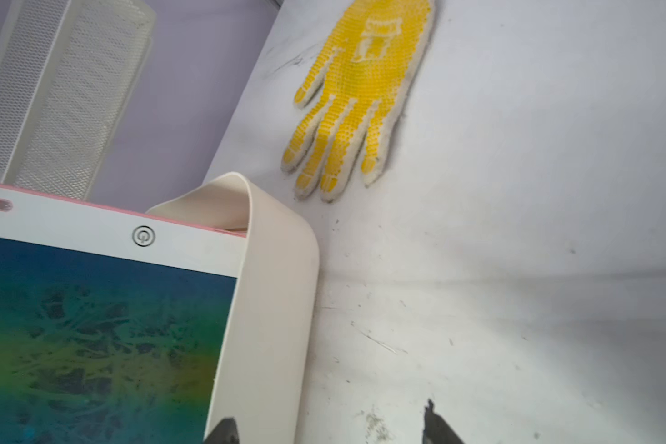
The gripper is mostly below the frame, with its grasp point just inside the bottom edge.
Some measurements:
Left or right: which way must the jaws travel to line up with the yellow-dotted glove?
right
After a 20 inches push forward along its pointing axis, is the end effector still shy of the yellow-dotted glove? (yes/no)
no
